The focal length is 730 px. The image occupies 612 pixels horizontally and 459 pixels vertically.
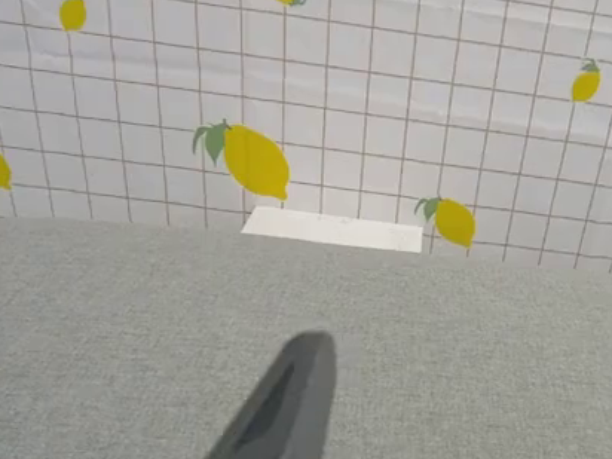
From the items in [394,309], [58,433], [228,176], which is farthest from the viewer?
[228,176]

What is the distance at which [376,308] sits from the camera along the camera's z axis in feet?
1.230

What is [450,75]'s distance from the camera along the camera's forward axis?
87.3 centimetres

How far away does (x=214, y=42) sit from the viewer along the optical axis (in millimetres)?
910

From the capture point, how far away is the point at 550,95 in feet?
2.823

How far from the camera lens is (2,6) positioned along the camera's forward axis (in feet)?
3.066

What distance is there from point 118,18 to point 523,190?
1.709ft

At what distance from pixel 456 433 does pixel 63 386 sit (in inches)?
6.40

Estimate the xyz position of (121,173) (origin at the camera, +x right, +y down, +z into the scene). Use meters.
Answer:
(-0.233, -0.070, 1.010)

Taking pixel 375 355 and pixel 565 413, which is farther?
pixel 375 355

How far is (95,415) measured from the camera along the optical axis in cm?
30.1

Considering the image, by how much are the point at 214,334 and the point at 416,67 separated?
0.604m

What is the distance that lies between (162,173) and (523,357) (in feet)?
2.413

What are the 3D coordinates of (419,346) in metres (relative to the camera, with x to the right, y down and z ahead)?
(0.052, 0.055, 0.340)

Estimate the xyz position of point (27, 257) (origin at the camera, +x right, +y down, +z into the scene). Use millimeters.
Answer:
(-149, 16, 430)

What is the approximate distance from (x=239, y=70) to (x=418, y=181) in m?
0.252

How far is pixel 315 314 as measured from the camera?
1.210 ft

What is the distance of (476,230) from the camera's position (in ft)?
3.126

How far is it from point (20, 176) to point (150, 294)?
2.349 ft

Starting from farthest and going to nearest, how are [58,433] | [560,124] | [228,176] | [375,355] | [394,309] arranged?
1. [228,176]
2. [560,124]
3. [394,309]
4. [375,355]
5. [58,433]

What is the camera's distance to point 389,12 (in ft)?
2.809

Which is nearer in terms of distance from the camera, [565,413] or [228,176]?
[565,413]

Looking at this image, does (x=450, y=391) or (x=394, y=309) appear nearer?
(x=450, y=391)
